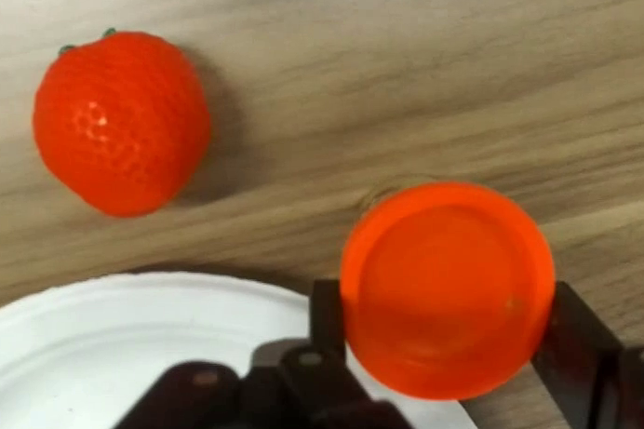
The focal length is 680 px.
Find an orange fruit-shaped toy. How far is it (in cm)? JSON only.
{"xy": [122, 124], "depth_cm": 15.8}
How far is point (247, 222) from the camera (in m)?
0.21
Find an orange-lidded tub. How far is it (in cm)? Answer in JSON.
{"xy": [449, 288], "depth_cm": 15.9}
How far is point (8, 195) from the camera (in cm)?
20.6
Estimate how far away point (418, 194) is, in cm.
15.1
